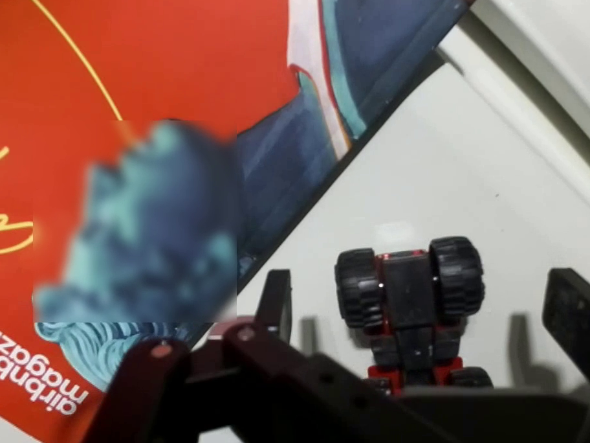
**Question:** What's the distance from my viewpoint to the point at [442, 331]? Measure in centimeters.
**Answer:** about 18.2 centimeters

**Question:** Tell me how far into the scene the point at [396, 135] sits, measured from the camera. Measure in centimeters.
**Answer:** about 19.6 centimeters

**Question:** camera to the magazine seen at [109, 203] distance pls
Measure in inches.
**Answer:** about 8.2 inches

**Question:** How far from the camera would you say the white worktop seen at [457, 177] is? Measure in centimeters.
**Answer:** about 19.8 centimeters

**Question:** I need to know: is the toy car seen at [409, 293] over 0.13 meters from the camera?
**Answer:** yes

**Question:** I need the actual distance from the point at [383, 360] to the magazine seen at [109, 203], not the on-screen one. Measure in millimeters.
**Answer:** about 131 millimeters

